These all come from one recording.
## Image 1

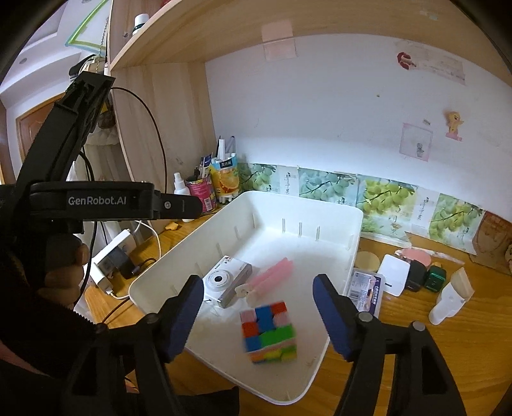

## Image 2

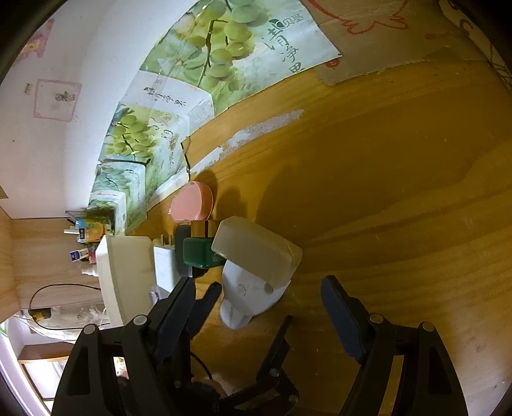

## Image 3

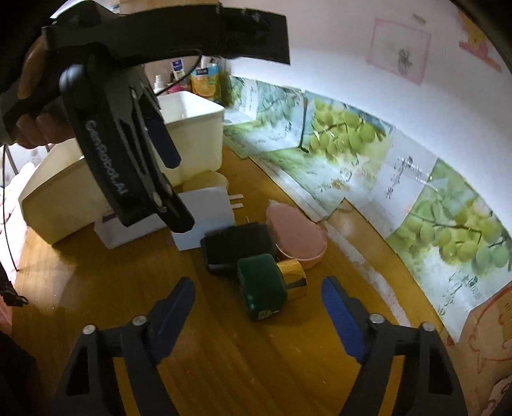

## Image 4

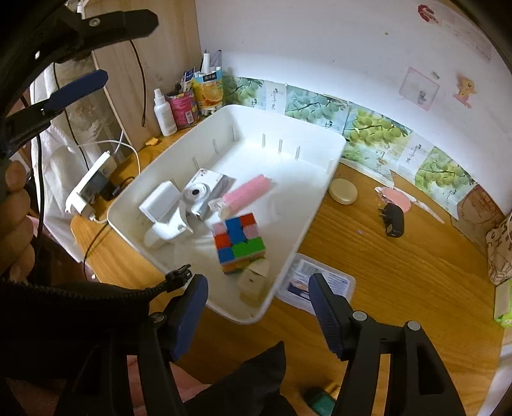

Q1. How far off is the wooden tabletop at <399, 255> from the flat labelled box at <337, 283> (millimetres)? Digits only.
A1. 149

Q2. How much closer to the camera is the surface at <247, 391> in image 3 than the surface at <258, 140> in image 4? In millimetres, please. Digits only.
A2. 286

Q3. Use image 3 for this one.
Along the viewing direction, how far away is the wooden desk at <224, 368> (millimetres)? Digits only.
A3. 106

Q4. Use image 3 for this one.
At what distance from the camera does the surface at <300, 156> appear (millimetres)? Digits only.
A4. 293

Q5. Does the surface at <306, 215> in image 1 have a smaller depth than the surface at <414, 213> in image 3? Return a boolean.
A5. false

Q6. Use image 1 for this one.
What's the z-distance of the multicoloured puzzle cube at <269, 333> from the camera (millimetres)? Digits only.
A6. 186

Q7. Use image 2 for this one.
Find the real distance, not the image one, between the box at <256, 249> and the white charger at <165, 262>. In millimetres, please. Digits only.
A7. 149

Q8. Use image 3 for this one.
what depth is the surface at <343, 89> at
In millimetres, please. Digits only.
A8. 192

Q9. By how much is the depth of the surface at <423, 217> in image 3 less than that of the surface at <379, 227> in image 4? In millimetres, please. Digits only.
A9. 128

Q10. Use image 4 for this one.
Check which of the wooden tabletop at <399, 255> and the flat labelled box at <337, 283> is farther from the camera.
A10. wooden tabletop

